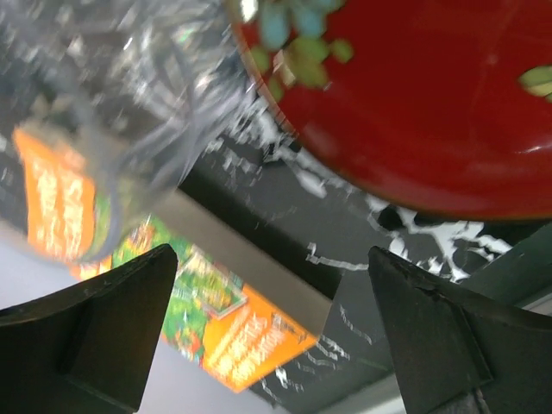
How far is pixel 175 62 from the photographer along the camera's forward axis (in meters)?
0.15

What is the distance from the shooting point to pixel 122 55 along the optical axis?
15.9 cm

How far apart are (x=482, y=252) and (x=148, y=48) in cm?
17.3

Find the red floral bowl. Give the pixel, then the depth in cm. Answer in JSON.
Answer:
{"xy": [431, 95], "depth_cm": 11.1}

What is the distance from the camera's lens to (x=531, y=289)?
0.497 feet

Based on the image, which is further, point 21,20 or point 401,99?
point 21,20

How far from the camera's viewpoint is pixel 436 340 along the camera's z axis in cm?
8.9

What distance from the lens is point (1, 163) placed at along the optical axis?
0.852 ft

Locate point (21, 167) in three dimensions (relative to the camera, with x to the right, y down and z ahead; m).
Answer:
(-0.193, -0.032, 0.252)

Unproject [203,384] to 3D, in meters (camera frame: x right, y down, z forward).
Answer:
(-0.078, 0.184, 0.353)

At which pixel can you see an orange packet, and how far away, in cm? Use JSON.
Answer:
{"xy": [250, 332], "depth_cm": 20.3}

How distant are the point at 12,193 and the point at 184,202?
19.1 centimetres

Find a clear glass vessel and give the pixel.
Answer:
[129,95]

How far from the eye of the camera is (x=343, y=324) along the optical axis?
205mm

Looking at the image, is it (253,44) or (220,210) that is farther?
(220,210)

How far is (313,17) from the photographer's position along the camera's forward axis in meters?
0.11

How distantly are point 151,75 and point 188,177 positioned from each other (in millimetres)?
55

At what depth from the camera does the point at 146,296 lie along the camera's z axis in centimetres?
11.6

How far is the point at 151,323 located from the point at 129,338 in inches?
0.70

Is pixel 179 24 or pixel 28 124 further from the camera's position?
pixel 28 124
